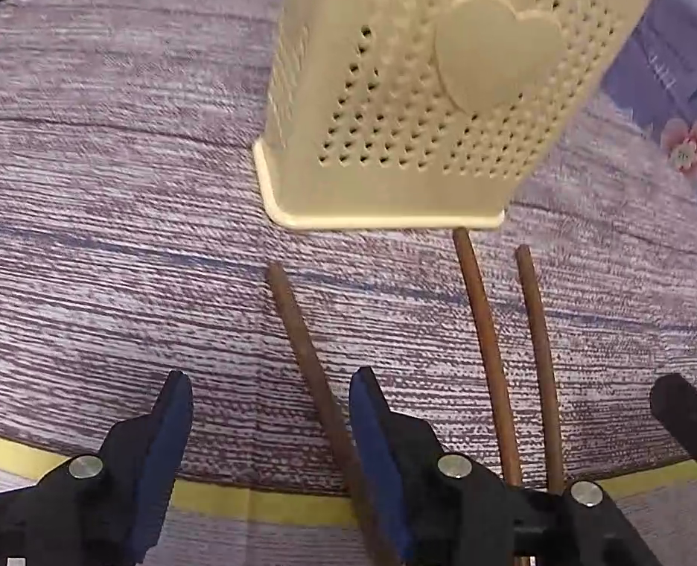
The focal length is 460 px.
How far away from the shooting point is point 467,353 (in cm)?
19.0

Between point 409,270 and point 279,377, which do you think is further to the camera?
point 409,270

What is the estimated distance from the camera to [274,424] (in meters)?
0.149

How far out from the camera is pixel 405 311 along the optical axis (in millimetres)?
193

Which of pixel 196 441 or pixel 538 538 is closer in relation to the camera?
pixel 538 538

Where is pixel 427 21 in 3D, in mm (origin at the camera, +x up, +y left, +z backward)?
(83, -29, -129)

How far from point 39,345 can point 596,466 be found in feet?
0.781

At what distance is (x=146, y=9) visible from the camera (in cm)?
29.3

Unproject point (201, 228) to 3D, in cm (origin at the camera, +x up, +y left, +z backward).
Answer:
(2.3, 6.2, -18.6)

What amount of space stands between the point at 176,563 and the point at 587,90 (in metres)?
0.239

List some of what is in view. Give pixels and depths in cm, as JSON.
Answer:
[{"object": "cream utensil holder", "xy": [442, 62], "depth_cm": 14.3}, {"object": "round table", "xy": [9, 182], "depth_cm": 16.6}]

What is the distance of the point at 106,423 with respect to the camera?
0.426ft

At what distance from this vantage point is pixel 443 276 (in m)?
0.211

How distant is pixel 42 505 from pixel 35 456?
7.5 cm

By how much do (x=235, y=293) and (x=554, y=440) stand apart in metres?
0.147

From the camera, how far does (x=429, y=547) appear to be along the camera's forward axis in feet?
0.229

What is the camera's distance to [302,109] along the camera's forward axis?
0.155 m
